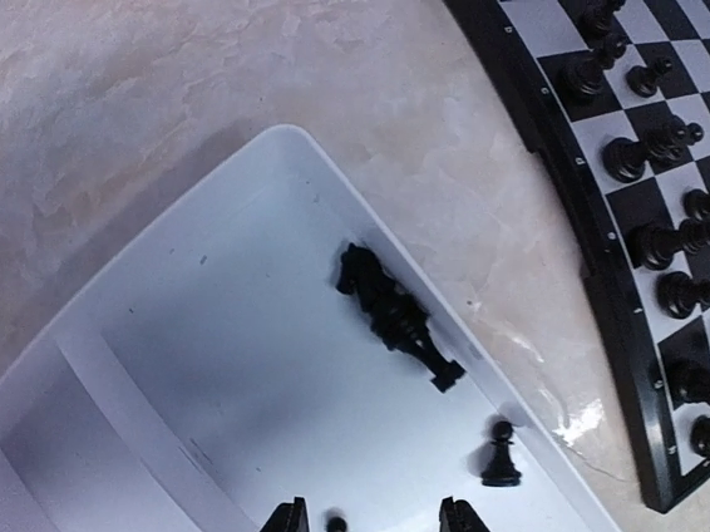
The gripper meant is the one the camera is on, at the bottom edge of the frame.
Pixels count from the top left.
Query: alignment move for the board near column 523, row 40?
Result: 0.06 metres to the right, 0.12 metres up
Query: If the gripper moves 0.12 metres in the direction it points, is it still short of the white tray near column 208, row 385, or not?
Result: no
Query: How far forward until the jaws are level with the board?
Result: 0.12 metres
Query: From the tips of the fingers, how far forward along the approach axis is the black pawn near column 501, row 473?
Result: 0.04 metres
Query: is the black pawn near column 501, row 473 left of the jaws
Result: no
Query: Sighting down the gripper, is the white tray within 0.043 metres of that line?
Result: no
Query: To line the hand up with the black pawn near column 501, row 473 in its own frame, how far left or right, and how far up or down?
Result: 0.05 metres to the right, 0.04 metres down
